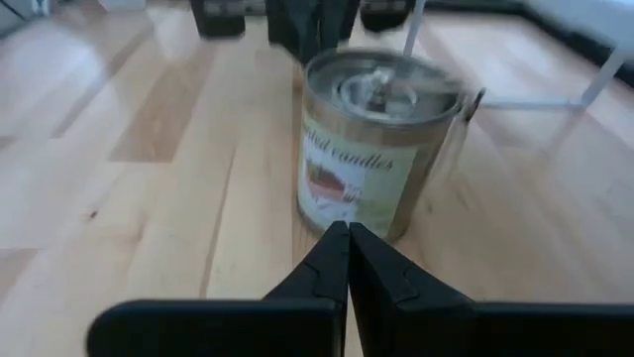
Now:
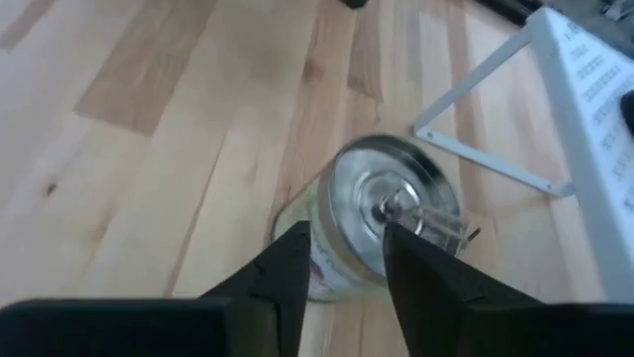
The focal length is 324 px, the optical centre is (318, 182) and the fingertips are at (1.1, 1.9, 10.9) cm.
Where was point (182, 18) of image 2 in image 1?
[185, 84]
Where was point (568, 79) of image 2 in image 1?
out of view
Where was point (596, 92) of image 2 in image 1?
out of view
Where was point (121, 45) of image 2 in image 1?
[140, 112]
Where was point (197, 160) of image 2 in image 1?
[214, 169]
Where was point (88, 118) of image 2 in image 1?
[119, 162]
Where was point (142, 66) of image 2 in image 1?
[157, 122]
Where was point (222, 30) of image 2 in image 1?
[220, 83]
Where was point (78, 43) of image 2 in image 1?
[108, 119]
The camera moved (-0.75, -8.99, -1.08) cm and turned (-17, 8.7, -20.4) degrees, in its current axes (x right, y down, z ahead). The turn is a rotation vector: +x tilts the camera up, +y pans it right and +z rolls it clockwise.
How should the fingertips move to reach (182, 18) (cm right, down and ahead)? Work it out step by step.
In image 1: (185, 84)
Lens distortion: small
Without the rotation = (185, 84) rotated by (17, -8.7, 20.4) degrees = (168, -112)
Parallax in y = -112 - 18 = -130 px
Pixels from centre = -112 - 182 = -294 px
Depth = (focal length × move down - pixels from centre × move ahead) / parallax = (324 × (-8.99) - (-294) × (-1.08)) / (-130) = (-2912.76 - 317.52) / (-130) = -3230.28 / (-130) = 24.8 cm
Right of the camera ≈ -10.5 cm
Down from the camera ≈ -12.7 cm
From the fingertips = (right, down, depth) - fingertips = (-10.5, -12.7, 24.8) - (1.1, 1.9, 10.9) = (-11.6, -14.6, 13.9) cm
Between the fingers? no
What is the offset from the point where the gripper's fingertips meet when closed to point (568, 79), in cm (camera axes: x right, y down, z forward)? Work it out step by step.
In image 1: out of view, so can't triangulate
Estimated depth ≈ 17.0 cm
Right of the camera = (x - centre x) × depth / focal length = (568 - 318) × 17.0 / 324 = 13.1 cm
Down from the camera = (y - centre y) × depth / focal length = (79 - 182) × 17.0 / 324 = -5.4 cm
From the fingertips = (right, down, depth) - fingertips = (13.1, -5.4, 17.0) - (1.1, 1.9, 10.9) = (12.0, -7.3, 6.1) cm
Between the fingers? no
